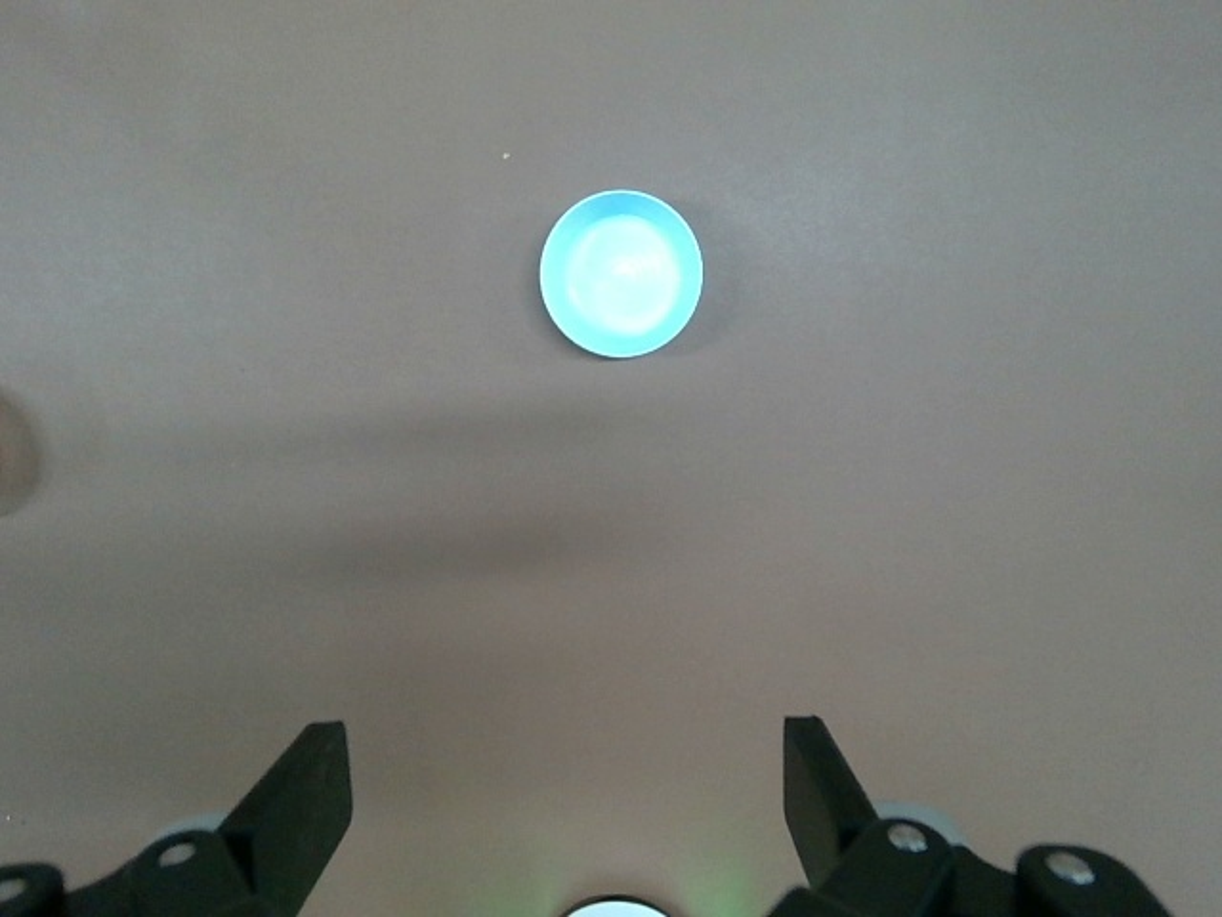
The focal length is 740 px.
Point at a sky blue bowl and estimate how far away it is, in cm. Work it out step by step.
Location: (621, 268)
Edges: (621, 190), (621, 356)
Apparent size = 356 - 190 = 166 px
Actual size ≈ 12.1 cm
Depth = focal length * actual size / apparent size = 740 * 12.1 / 166 = 53.9 cm
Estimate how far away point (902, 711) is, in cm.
64.5
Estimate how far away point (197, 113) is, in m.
0.566
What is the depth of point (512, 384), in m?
0.601
